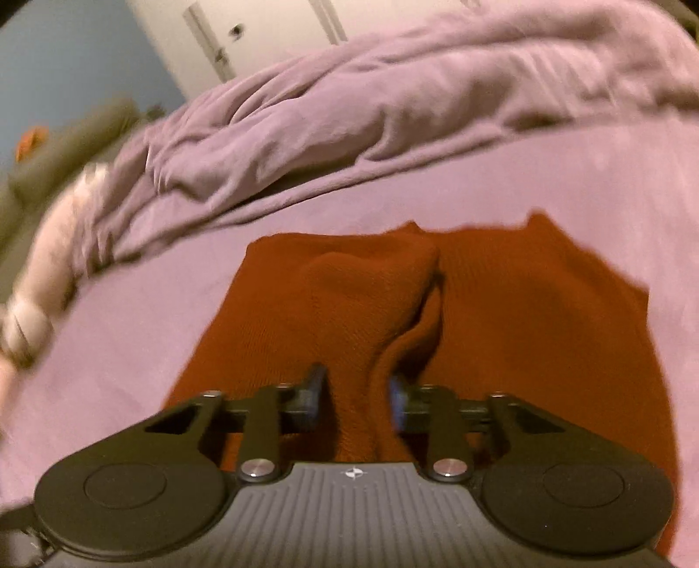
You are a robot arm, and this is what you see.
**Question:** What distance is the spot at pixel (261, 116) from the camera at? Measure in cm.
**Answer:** 43.6 cm

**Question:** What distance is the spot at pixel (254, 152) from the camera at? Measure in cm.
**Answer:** 40.0 cm

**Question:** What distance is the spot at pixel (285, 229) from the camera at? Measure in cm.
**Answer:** 36.5 cm

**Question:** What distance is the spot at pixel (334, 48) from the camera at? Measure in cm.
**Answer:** 61.0 cm

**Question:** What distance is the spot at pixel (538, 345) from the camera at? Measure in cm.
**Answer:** 12.7 cm

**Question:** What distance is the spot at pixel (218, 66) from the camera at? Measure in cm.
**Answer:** 164.0 cm

